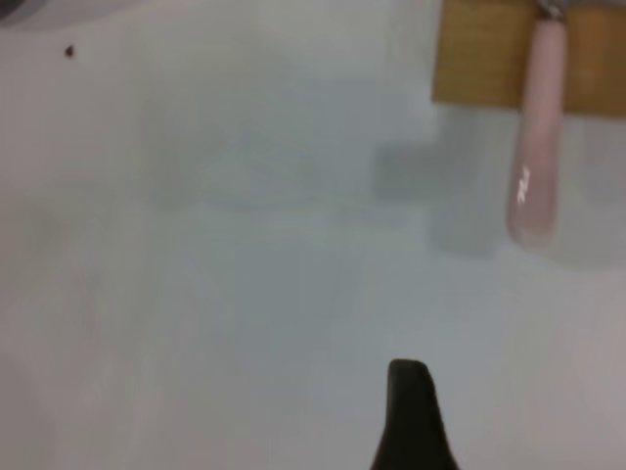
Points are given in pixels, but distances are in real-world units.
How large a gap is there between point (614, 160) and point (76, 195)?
0.233 metres

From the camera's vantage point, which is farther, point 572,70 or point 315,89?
point 315,89

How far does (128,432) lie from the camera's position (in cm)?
32.7

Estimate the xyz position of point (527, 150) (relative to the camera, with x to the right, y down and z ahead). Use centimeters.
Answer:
(6.8, -2.8, 18.6)

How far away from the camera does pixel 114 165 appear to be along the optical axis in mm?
274

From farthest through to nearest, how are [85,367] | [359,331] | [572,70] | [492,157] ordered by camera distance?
[85,367], [359,331], [492,157], [572,70]

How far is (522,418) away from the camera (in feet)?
0.890

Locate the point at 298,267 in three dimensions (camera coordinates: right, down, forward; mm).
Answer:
(-4, 13, 271)

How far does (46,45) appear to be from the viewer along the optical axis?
0.861 ft

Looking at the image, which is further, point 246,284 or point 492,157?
point 246,284

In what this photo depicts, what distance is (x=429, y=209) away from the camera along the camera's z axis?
0.249 m

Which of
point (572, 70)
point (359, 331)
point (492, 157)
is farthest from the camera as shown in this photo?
point (359, 331)

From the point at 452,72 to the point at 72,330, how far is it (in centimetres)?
22.8

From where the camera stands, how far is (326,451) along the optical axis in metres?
0.303

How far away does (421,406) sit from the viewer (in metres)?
0.102

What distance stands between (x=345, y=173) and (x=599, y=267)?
0.109m

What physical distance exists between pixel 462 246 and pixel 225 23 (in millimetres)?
134

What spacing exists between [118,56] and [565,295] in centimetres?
21.3

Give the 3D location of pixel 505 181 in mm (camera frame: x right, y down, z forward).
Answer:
(78, -23, 238)

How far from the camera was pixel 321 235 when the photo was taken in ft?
0.863

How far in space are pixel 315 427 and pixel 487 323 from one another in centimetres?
10.2

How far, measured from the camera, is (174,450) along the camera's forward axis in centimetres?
32.5

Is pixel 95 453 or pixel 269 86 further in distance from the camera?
pixel 95 453
